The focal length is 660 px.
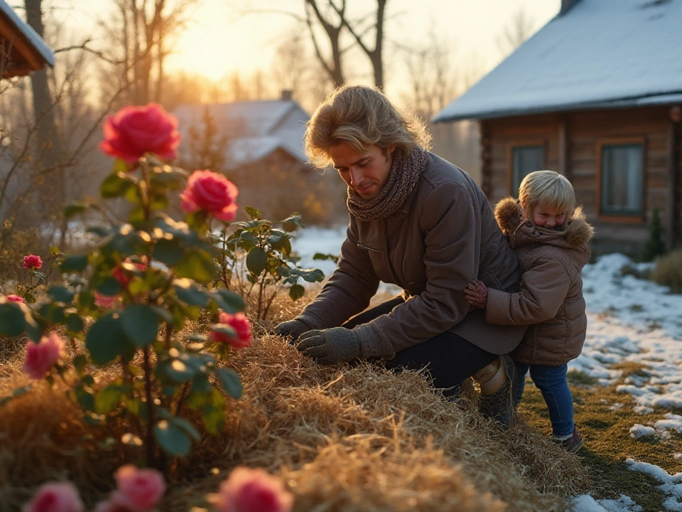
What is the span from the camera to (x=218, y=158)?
1284 centimetres

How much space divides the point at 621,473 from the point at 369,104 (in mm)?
2120

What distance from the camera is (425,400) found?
273 centimetres

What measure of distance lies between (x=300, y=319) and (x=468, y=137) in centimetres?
6038

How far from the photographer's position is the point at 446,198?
9.78 ft

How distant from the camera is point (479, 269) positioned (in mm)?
3200

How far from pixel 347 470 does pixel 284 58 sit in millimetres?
40872

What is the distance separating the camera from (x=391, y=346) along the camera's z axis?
299 cm

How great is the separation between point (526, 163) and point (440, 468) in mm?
10834

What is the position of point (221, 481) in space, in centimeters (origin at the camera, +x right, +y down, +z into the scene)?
(-35, 67, 198)

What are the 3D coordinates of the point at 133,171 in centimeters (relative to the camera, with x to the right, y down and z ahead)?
(-60, -24, 195)

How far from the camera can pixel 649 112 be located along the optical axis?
390 inches

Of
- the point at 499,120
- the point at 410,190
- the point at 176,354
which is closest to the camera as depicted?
the point at 176,354

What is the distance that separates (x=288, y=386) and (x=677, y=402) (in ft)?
9.07

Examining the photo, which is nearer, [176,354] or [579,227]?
[176,354]

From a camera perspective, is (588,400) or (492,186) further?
(492,186)

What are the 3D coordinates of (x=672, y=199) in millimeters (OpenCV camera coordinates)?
(4976, -849, 9654)

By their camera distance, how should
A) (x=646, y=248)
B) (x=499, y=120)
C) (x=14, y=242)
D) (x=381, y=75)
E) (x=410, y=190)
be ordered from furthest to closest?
(x=381, y=75), (x=499, y=120), (x=646, y=248), (x=14, y=242), (x=410, y=190)

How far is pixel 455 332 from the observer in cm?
307

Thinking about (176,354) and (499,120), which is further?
(499,120)

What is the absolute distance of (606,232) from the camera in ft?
35.2

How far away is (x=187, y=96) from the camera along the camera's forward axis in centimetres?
4279

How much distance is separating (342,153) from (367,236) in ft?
1.83
